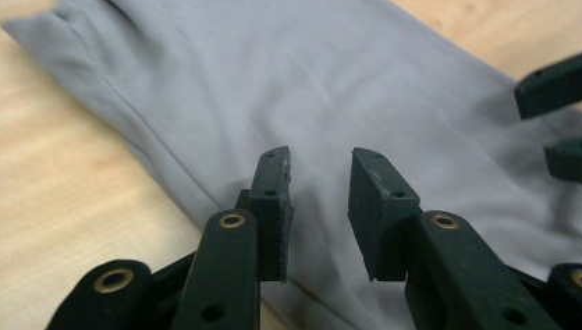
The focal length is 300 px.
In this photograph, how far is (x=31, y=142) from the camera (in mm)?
150

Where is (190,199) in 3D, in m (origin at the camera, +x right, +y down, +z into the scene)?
(-0.046, 0.016, 0.137)

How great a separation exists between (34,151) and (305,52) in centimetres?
15.7

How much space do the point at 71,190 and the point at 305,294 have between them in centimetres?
11.6

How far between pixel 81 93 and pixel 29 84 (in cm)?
4.9

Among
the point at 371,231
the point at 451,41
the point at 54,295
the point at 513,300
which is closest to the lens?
the point at 513,300

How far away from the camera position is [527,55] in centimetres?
22.6

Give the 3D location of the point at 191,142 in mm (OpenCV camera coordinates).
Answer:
(-49, -11, 149)

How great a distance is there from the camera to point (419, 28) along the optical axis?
0.722ft

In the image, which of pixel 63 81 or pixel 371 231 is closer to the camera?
pixel 371 231

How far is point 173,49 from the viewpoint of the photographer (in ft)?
0.56

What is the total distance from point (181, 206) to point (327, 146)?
77mm

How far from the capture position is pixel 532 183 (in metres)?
0.15

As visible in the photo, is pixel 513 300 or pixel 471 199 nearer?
pixel 513 300

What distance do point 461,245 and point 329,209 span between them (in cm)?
6.8

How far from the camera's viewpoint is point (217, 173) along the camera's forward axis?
0.14 m

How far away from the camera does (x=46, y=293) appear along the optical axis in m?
0.11

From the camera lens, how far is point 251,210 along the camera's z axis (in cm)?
7.5

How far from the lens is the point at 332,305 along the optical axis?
0.10m

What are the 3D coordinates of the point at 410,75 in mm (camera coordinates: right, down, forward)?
(76, -57, 193)

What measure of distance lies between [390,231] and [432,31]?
20.0 centimetres

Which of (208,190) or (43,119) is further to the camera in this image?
(43,119)

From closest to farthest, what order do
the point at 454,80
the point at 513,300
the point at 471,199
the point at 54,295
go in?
1. the point at 513,300
2. the point at 54,295
3. the point at 471,199
4. the point at 454,80
